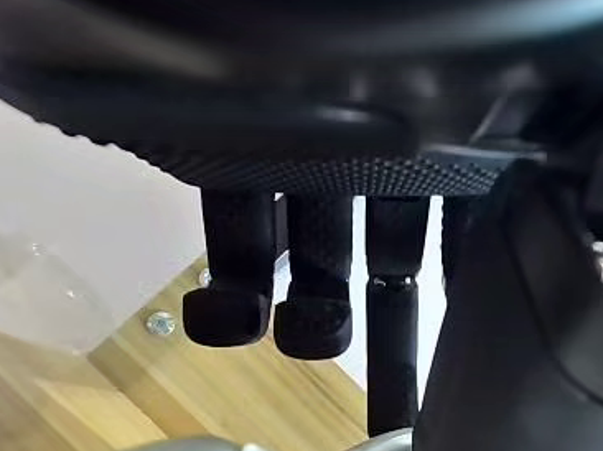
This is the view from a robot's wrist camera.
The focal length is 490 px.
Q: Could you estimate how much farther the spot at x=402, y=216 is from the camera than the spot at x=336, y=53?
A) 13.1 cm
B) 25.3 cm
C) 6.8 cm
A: C
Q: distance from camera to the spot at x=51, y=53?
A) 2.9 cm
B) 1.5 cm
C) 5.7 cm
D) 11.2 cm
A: C
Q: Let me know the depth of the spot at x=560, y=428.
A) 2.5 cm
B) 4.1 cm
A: B
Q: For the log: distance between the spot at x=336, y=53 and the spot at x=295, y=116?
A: 0.9 cm
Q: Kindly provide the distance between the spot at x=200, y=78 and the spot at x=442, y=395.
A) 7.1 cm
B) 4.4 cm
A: B
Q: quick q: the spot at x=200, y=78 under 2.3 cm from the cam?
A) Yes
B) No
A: B
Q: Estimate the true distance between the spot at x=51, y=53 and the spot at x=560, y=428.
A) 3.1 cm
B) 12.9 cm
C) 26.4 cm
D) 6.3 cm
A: D
